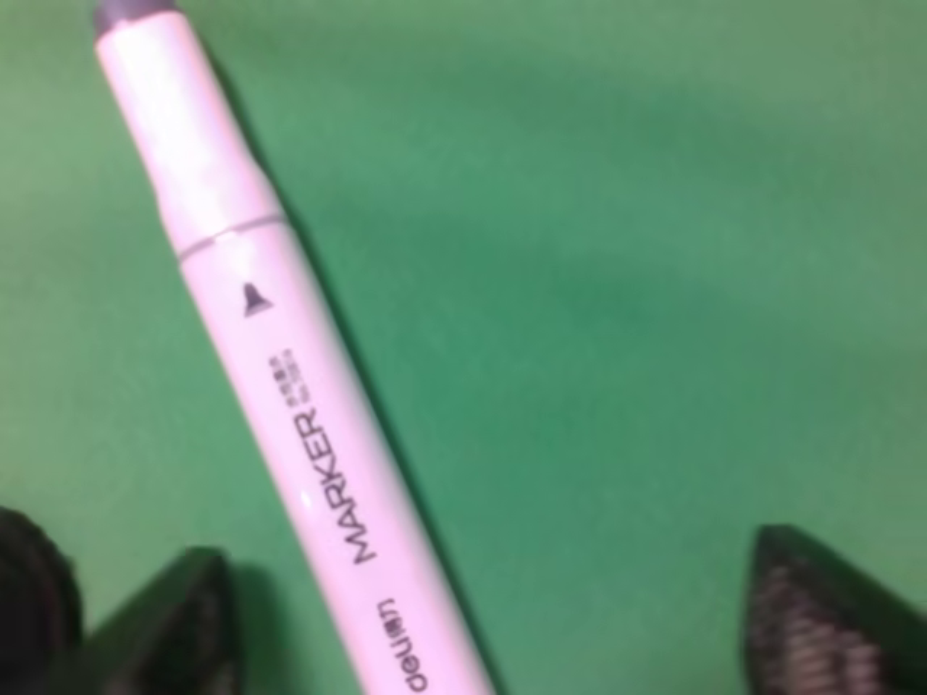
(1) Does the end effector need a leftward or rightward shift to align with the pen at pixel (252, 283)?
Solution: Left.
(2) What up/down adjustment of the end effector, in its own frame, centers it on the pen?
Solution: 35 mm up.
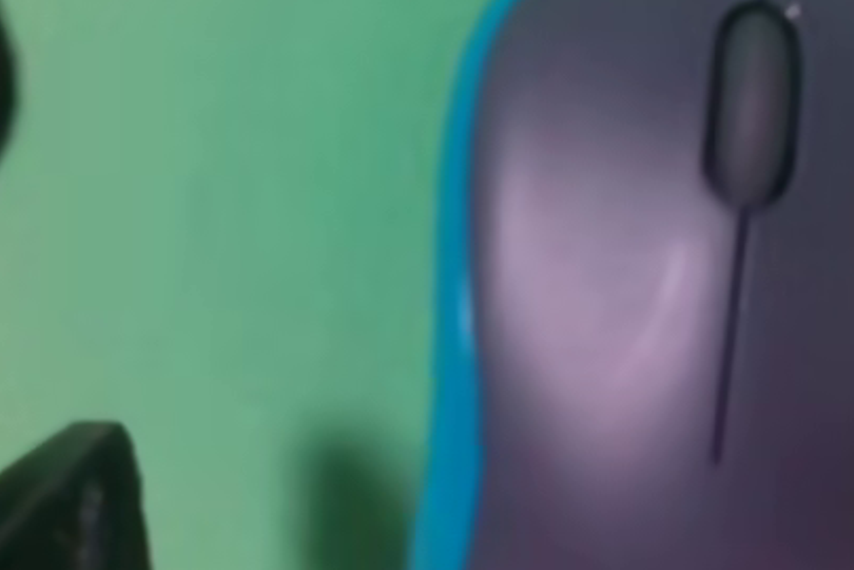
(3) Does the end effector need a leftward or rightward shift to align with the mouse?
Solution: Right.
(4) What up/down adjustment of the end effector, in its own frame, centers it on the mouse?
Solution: 23 mm up.
